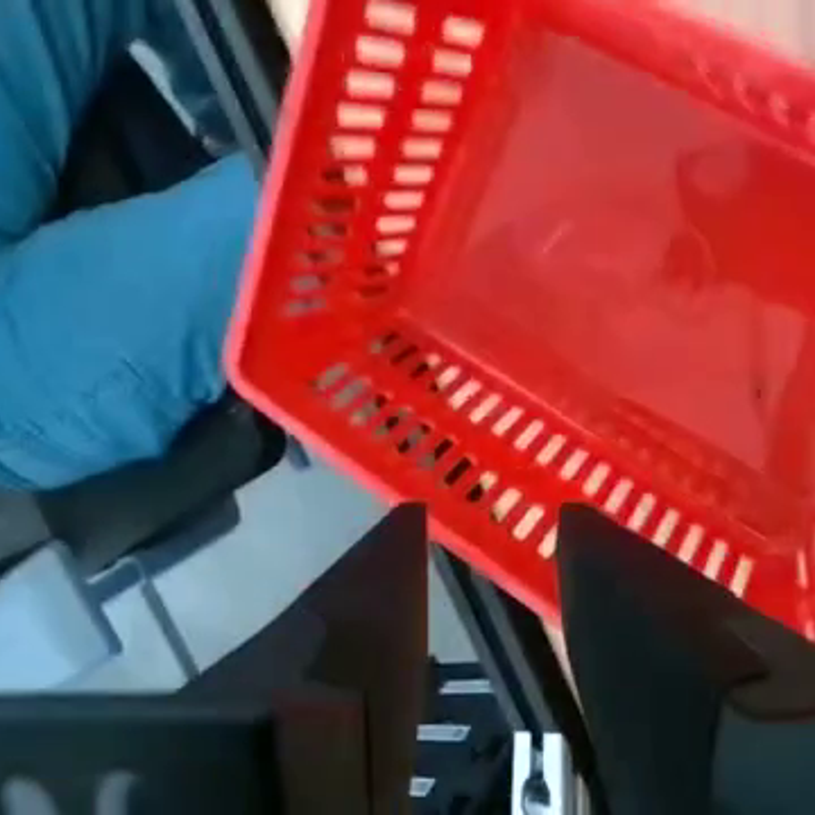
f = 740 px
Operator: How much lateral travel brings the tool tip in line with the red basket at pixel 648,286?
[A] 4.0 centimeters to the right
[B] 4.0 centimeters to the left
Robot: [A]
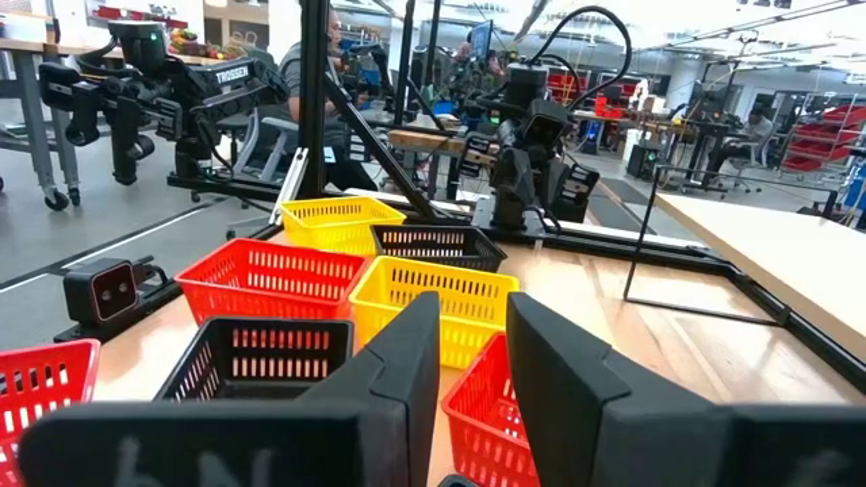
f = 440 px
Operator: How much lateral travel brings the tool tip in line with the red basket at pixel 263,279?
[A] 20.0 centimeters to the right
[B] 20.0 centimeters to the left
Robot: [B]
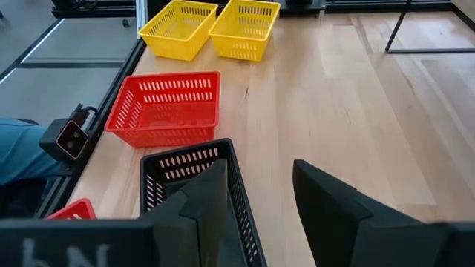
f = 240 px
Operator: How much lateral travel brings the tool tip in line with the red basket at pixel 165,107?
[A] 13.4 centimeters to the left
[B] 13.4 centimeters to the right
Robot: [A]
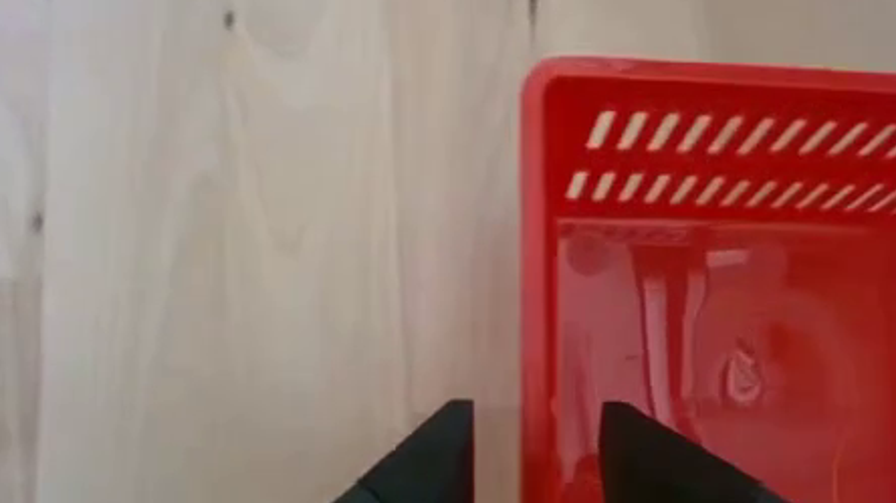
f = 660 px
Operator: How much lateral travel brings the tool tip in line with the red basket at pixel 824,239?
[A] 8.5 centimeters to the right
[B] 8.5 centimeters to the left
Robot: [A]
